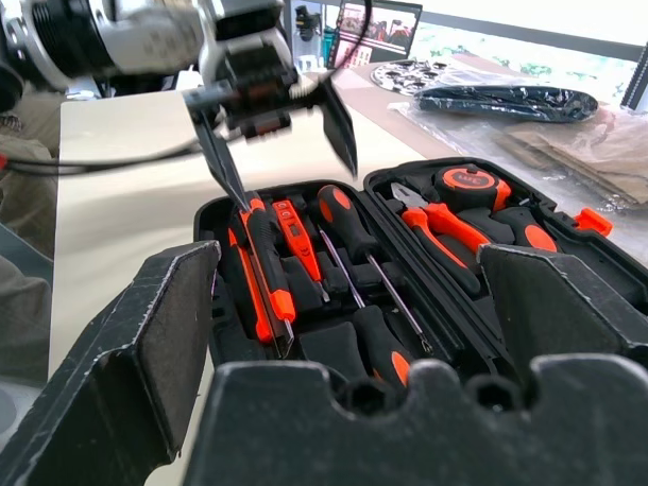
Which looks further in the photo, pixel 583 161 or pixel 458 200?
pixel 583 161

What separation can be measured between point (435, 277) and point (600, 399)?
237 mm

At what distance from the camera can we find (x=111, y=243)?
0.36m

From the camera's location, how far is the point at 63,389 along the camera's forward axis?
0.178ft

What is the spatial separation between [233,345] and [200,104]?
157mm

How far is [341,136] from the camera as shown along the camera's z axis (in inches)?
12.97

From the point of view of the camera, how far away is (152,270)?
0.242 feet

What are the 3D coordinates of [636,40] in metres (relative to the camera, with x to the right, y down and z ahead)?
(0.582, -0.377, 0.774)

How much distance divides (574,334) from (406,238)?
0.24m

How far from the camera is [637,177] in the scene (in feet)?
1.39

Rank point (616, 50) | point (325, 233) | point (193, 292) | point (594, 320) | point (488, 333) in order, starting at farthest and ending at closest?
point (616, 50) > point (325, 233) > point (488, 333) > point (193, 292) > point (594, 320)

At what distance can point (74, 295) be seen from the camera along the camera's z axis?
31.0 cm

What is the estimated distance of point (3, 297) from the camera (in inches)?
23.47

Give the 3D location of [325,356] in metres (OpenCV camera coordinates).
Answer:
(0.001, 0.062, 0.230)

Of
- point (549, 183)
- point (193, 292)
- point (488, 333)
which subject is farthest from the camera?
point (549, 183)

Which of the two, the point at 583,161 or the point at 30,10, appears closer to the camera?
the point at 30,10

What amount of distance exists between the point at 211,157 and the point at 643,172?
0.43m

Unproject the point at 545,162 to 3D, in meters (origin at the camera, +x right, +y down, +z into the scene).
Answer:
(0.248, -0.090, 0.466)

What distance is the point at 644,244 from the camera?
0.37 meters

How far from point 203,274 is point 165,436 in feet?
0.11

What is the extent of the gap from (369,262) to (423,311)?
5.7 centimetres

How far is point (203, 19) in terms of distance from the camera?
0.25 m

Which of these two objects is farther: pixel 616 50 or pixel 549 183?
pixel 616 50
